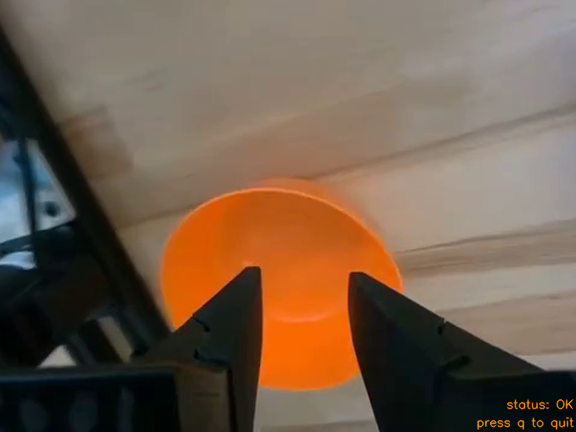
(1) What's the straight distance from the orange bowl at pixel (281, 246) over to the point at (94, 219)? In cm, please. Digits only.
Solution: 11.1
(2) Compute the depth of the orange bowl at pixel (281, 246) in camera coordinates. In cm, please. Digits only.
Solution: 22.3
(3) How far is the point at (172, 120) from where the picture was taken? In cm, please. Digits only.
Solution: 20.4
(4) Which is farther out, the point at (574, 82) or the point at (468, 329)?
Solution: point at (468, 329)
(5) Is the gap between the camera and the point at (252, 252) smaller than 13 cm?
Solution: Nope
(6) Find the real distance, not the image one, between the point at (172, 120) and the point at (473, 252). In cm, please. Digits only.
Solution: 17.4
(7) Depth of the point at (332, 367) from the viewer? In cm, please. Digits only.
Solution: 20.8
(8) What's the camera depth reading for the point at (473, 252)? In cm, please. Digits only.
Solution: 21.0
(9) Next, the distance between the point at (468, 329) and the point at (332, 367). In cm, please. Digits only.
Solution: 8.7
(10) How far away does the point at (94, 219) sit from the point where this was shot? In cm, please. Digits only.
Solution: 22.5
